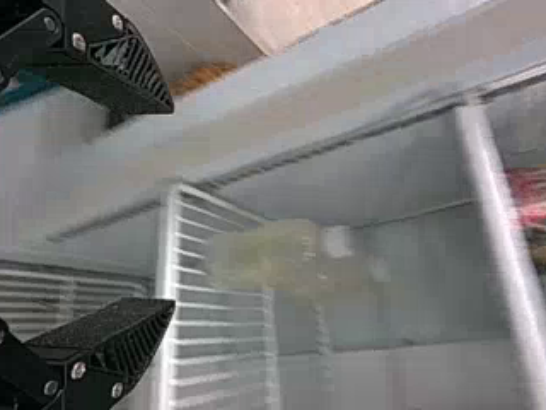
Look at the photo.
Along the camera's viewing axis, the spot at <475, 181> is 23.2cm out.
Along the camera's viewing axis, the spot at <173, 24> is 113.1cm out.
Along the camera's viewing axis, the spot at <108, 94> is 15.5cm out.
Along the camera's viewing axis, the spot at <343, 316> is 60.6cm out.
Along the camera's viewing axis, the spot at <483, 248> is 51.6cm out.
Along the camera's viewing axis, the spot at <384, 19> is 23.5cm out.
